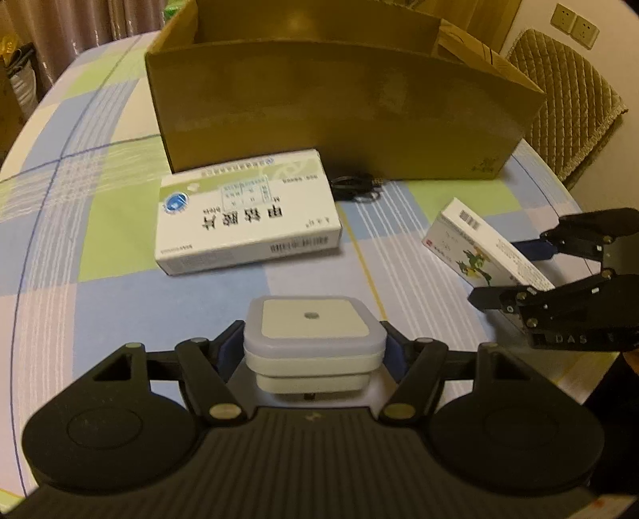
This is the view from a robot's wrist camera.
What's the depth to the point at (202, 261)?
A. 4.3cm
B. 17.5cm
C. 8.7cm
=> B. 17.5cm
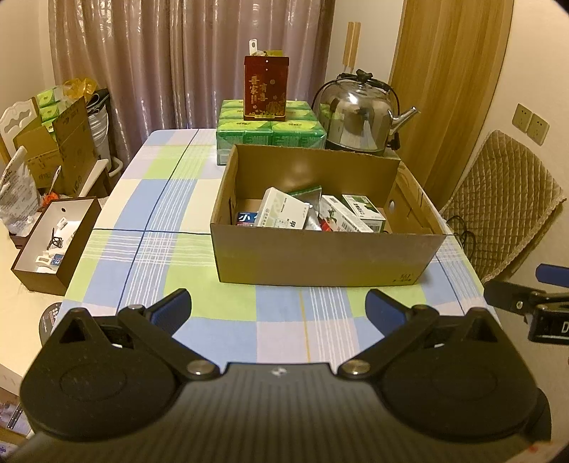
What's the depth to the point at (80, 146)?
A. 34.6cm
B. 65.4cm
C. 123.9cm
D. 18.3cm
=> C. 123.9cm
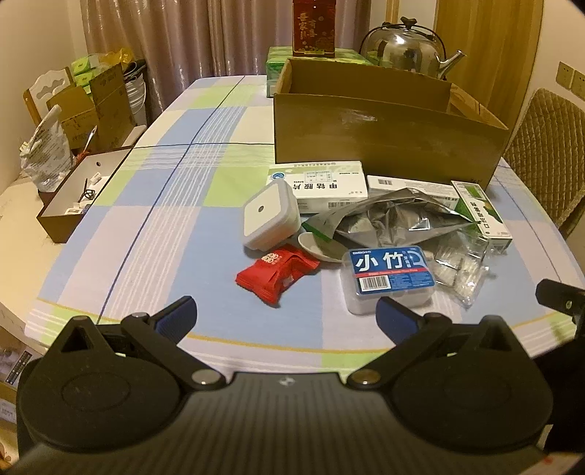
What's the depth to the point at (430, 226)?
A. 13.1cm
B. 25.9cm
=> B. 25.9cm
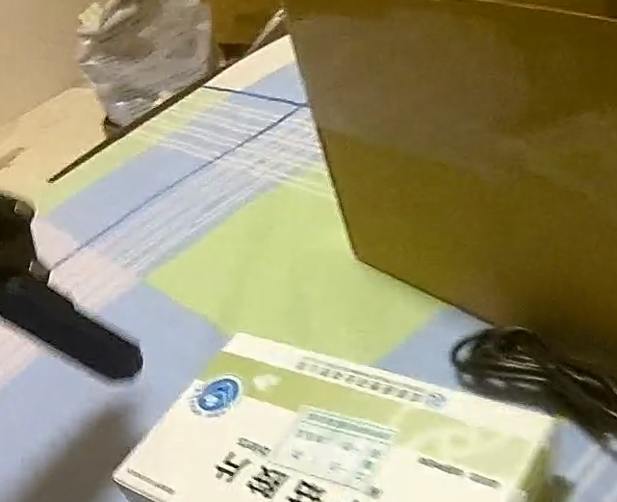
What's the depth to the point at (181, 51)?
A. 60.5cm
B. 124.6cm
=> B. 124.6cm
